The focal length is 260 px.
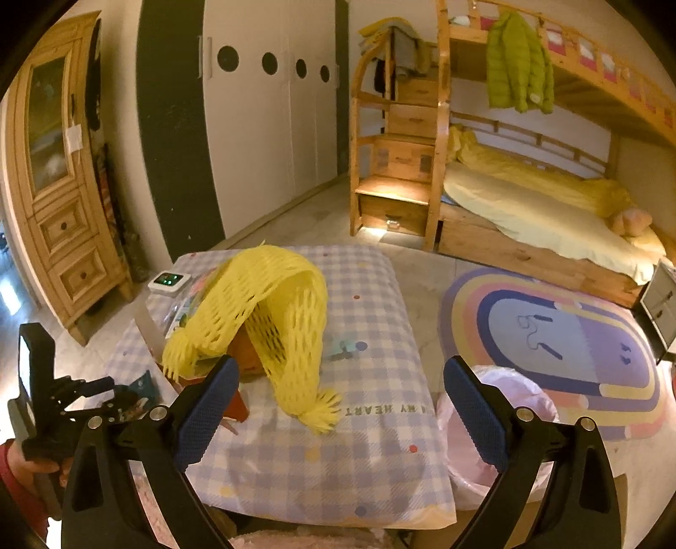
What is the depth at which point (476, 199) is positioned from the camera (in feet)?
3.50

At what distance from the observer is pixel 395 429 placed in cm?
22.8

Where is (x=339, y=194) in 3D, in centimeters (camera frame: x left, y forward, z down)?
(1.6, 215.8, -80.7)

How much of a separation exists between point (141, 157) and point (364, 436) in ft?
4.06

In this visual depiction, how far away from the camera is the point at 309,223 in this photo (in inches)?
66.64

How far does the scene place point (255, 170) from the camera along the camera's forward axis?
1.44 meters

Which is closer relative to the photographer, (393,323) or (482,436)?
(482,436)

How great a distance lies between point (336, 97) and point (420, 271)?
1910 mm

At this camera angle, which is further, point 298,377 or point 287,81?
point 287,81

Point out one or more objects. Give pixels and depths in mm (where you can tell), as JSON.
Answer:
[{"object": "pink bag-lined bin", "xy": [507, 393]}, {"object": "oval rug", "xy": [558, 338], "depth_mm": 806}, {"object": "wrapper", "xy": [144, 391], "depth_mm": 229}, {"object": "net-draped box", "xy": [245, 363]}]

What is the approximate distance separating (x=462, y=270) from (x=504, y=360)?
1.875 ft

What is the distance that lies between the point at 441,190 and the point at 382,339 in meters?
1.08

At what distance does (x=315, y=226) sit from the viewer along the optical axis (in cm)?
163.6

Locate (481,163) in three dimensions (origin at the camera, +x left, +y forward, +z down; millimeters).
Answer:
(-1095, 1666, -982)

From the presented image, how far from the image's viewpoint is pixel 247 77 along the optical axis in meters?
1.05

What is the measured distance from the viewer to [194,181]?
41.65 inches

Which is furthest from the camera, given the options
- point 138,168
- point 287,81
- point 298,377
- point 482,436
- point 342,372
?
point 287,81

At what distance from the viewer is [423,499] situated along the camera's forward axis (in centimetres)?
16.8
